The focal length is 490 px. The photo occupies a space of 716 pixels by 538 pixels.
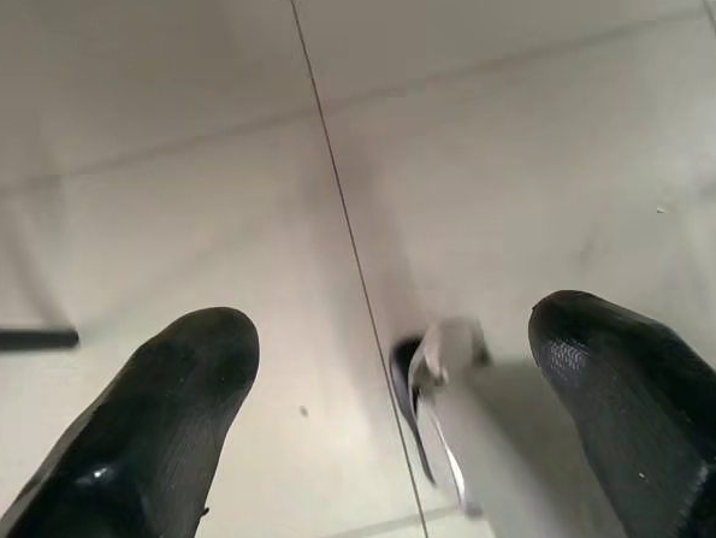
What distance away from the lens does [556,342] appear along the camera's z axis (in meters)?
0.093

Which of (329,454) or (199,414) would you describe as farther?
(329,454)

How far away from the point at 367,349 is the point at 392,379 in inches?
1.95

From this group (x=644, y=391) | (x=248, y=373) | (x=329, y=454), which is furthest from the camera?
(x=329, y=454)

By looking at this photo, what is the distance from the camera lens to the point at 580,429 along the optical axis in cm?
8.8

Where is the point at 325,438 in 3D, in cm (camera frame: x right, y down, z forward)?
(-4.2, 21.6, 61.8)

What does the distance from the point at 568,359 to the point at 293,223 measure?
576mm

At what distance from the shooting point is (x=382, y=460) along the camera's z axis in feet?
2.001

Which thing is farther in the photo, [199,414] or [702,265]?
[702,265]

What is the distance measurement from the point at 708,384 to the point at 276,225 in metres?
0.607

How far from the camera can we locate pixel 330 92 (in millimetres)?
657

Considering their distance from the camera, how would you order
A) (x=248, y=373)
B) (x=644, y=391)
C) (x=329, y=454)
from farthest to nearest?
(x=329, y=454) > (x=248, y=373) > (x=644, y=391)

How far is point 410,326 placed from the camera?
0.623m

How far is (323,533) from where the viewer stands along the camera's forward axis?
0.607 metres

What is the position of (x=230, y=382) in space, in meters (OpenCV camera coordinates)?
(-0.023, 0.020, 0.087)

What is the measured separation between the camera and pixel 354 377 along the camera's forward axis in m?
0.622

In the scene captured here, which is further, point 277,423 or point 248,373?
point 277,423

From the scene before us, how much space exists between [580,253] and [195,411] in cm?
64.4

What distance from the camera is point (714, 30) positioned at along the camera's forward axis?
704 mm

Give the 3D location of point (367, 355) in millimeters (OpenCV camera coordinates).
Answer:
(12, 111, 623)

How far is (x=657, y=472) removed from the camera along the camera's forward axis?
0.065 m
